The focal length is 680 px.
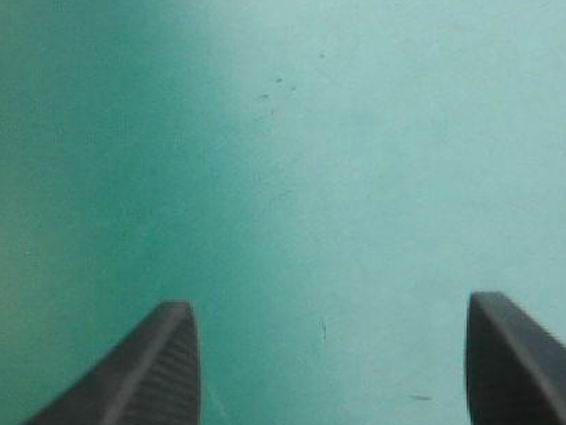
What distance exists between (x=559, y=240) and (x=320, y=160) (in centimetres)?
12.4

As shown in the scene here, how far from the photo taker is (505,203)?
332 millimetres

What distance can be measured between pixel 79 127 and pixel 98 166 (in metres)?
0.030

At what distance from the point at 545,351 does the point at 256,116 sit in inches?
11.64

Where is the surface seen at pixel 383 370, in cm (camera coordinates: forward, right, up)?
(30.3, 4.4, -6.9)

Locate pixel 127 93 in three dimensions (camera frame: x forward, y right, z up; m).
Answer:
(0.394, -0.089, 0.069)

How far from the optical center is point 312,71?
386mm

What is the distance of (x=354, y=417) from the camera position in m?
0.295

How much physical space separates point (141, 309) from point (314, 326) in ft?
0.269

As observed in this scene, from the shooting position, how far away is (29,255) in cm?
35.1

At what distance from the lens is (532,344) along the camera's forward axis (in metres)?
0.095

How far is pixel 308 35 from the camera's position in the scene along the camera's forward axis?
39.9cm

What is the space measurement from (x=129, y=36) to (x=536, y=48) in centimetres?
24.0

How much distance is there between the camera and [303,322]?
0.317 m

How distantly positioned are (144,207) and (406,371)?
15.5cm

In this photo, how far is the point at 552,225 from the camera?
324mm

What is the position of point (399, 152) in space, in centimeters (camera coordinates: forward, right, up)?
(35.3, 6.1, 3.1)

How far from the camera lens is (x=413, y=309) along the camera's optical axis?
1.028 ft
